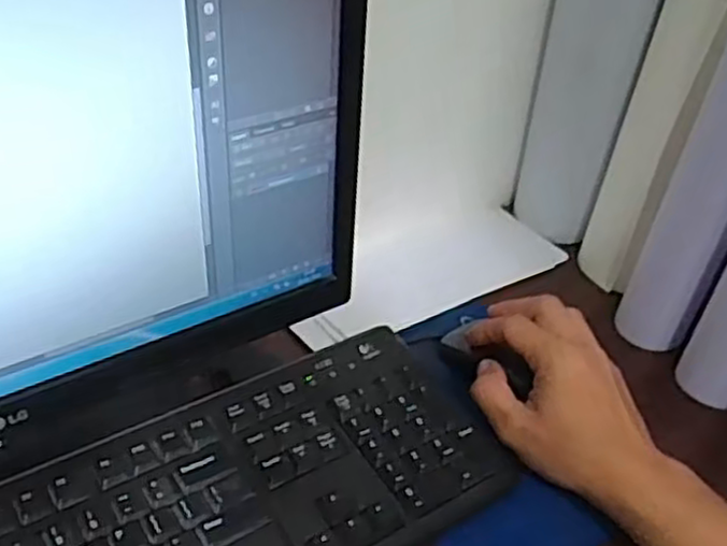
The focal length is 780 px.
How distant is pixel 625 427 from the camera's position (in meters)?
0.479

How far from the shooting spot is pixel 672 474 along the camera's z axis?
1.500 feet

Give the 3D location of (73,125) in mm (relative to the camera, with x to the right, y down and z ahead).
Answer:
(-134, -67, 362)

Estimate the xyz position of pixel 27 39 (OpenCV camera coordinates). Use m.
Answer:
(-0.143, -0.099, 0.335)

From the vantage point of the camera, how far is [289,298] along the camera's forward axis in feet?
1.622

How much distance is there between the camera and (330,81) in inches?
16.52

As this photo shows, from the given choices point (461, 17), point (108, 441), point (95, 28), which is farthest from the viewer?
point (461, 17)

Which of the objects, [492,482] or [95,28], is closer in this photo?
[95,28]

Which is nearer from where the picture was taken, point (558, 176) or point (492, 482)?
point (492, 482)

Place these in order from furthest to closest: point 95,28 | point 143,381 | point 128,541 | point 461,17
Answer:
point 461,17 → point 143,381 → point 128,541 → point 95,28

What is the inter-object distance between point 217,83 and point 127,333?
0.459ft

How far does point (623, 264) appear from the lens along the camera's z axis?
25.98 inches

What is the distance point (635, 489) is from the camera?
17.68 inches

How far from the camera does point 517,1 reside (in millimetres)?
640

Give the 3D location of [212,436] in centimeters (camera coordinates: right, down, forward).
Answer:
(-9.2, 10.0, 46.7)

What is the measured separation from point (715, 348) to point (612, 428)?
145mm

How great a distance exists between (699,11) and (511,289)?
0.258m

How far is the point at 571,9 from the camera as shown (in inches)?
24.69

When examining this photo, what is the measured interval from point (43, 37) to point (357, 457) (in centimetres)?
28.6

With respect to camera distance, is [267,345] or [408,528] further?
[267,345]

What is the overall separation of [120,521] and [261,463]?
0.087m

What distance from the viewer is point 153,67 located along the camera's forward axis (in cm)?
36.2
